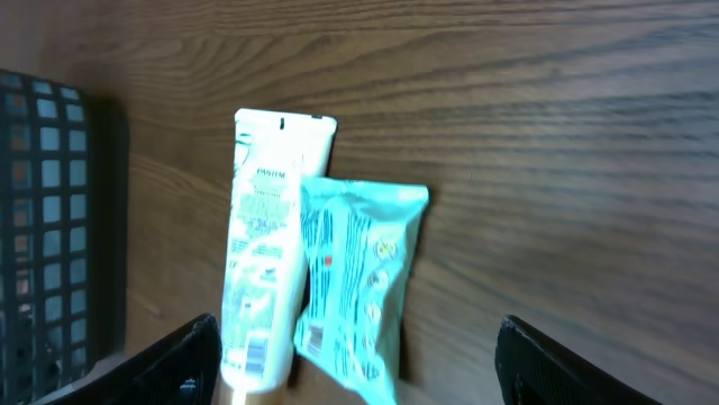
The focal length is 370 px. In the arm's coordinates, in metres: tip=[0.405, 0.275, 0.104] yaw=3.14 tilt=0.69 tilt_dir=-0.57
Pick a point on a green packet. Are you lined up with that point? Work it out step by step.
Green packet: at (361, 214)
Spot straight below the gripper: (482, 255)
Gap right in the image ≈ -0.060 m
Gap up in the image ≈ 0.019 m
Image right, in the arm's axes = (cos(yaw), sin(yaw)) = (cos(3.14), sin(3.14)) = (-1.000, 0.002)
Image up, in the arm's axes = (-sin(yaw), cos(yaw)) = (-0.002, -1.000)
Move = gap right · image right + gap up · image up = -0.060 · (-1.000, 0.002) + 0.019 · (-0.002, -1.000) = (0.060, -0.019) m
New position = tip + move = (0.405, 0.275) + (0.060, -0.019) = (0.465, 0.256) m
Length of the move = √(0.060² + (-0.019)²) = 0.063 m
Lined up (within 0.02 m)? 0.063 ≥ 0.02, so no
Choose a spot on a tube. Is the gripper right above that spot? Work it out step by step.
Tube: at (283, 140)
Spot straight below the gripper: (482, 255)
Gap right in the image ≈ -0.129 m
Gap up in the image ≈ 0.064 m
Image right, in the arm's axes = (cos(yaw), sin(yaw)) = (cos(3.14), sin(3.14)) = (-1.000, 0.002)
Image up, in the arm's axes = (-sin(yaw), cos(yaw)) = (-0.002, -1.000)
Move = gap right · image right + gap up · image up = -0.129 · (-1.000, 0.002) + 0.064 · (-0.002, -1.000) = (0.129, -0.064) m
New position = tip + move = (0.405, 0.275) + (0.129, -0.064) = (0.534, 0.211) m
Length of the move = √(0.129² + (-0.064)²) = 0.144 m
Lined up (within 0.02 m)? 0.144 ≥ 0.02, so no
